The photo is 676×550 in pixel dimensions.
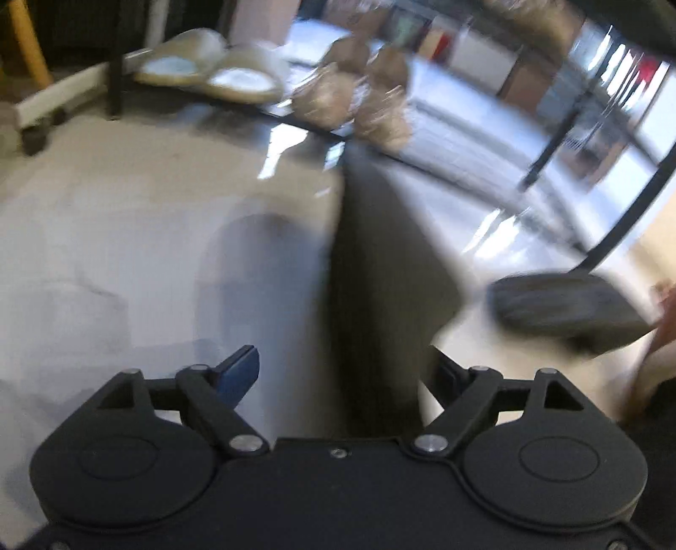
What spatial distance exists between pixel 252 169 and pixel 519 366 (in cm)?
38.7

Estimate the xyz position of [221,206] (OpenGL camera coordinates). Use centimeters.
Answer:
(-12.5, 7.8, -31.1)

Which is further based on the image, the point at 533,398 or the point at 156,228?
the point at 156,228

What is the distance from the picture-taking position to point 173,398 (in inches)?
3.16

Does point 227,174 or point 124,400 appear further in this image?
point 227,174

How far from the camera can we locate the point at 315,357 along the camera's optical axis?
234 millimetres

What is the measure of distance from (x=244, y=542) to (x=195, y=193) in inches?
13.50

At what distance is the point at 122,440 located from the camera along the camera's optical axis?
0.05m

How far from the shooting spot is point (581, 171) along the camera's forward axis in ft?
3.46

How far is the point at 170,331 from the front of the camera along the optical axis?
21.0 cm

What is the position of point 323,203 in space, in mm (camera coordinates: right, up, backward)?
(-20, 91, -364)

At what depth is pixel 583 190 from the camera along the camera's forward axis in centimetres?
103.3

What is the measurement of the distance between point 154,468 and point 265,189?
34.2 centimetres

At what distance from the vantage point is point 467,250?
15.43 inches

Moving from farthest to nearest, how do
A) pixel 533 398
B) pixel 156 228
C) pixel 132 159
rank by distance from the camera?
pixel 132 159, pixel 156 228, pixel 533 398

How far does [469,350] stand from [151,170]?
0.41m

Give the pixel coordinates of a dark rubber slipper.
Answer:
[380, 271]

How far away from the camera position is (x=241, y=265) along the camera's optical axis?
0.27m
